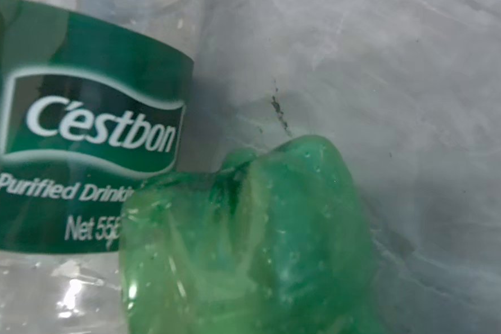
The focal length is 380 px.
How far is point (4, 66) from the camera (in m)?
0.088
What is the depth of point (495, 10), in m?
0.125
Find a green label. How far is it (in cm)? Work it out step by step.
Position in the image: (61, 106)
Edges: (33, 252), (80, 15)
Size in the image = sqrt((80 - 33)^2 + (252 - 15)^2) = 242 px
Physical size: about 5.5 cm
Distance = focal length * physical size / size in the image = 380 * 5.5 / 242 = 8.6 cm
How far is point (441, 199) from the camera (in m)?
0.125
